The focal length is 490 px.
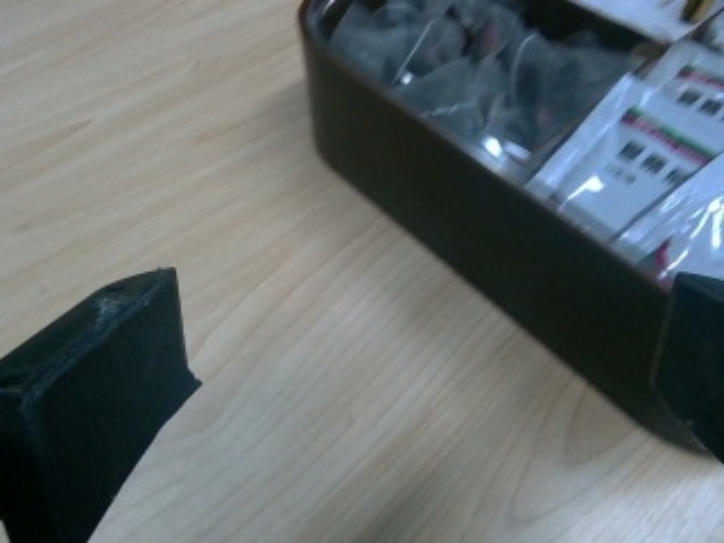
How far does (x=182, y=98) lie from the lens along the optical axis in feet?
0.914

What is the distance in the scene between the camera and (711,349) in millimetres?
75

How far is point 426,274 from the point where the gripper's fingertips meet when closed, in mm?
96

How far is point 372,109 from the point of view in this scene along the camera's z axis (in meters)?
0.188

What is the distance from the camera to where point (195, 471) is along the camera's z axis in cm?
16.6

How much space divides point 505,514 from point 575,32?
0.214 metres

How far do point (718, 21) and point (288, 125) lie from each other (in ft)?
0.701

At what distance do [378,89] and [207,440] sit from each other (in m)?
0.140

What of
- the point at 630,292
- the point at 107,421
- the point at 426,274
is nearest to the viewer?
the point at 107,421

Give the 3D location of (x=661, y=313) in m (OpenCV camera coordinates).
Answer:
(0.084, 0.012, 0.134)

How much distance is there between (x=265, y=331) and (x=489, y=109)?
0.415 feet

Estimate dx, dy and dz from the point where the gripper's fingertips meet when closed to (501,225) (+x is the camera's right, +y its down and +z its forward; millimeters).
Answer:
(36, -24, 55)

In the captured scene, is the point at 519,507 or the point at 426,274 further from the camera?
the point at 426,274

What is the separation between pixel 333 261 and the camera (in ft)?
0.698

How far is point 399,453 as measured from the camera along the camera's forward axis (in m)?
0.168

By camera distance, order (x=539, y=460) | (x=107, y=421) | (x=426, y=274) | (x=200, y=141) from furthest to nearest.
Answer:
(x=200, y=141), (x=426, y=274), (x=539, y=460), (x=107, y=421)

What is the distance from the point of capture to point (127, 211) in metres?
0.232

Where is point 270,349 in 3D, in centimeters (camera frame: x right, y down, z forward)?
(-3.5, 3.0, 19.0)

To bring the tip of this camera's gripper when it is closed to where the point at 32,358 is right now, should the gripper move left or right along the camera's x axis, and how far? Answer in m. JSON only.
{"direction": "left", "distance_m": 0.053}

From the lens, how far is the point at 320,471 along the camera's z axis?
16.5cm

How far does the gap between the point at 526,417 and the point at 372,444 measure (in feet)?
0.183

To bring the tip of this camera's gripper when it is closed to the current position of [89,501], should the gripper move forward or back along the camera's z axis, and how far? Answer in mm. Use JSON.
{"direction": "back", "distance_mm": 48}

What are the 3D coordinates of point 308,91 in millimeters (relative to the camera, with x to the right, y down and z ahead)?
(-24, -81, 223)

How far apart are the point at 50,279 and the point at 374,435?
15.2 centimetres

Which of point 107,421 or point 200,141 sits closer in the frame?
point 107,421

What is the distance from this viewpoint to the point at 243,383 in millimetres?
183

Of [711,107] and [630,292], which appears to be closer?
[630,292]
